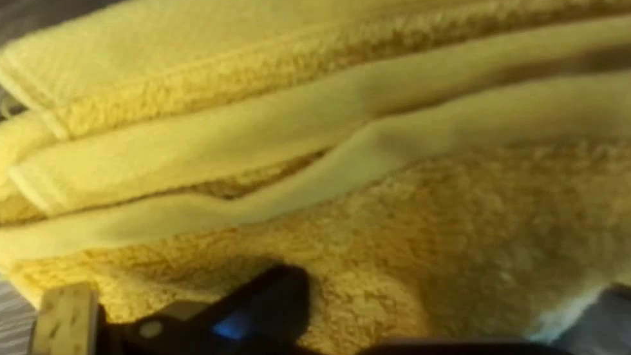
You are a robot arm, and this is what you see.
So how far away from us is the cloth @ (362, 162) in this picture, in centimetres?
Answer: Around 11.7 centimeters.
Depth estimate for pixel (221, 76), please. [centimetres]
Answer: About 11.2 centimeters.
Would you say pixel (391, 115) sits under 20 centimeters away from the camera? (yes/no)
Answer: Yes.
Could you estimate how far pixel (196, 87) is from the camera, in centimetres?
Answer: 11.4 centimeters from the camera.
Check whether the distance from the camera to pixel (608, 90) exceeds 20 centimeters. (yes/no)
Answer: No.
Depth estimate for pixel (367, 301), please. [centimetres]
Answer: I'd estimate 13.5 centimeters.
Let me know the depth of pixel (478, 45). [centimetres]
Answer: 10.6 centimeters or so.
